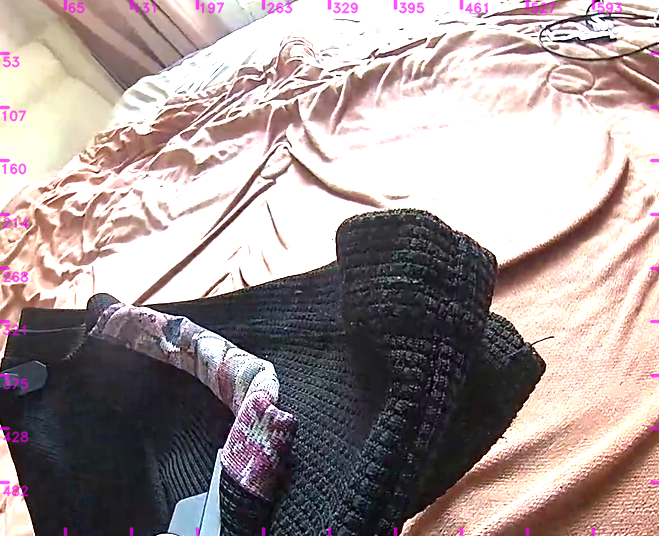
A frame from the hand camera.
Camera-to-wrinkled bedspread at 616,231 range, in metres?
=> 0.214
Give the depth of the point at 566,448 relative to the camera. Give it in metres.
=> 0.170
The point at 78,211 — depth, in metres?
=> 0.666
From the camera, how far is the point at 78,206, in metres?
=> 0.679
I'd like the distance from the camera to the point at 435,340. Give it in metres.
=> 0.078
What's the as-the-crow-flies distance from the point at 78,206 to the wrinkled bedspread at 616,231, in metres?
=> 0.763
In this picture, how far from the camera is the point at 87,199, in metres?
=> 0.690
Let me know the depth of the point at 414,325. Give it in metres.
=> 0.079
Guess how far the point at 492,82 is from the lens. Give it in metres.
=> 0.361
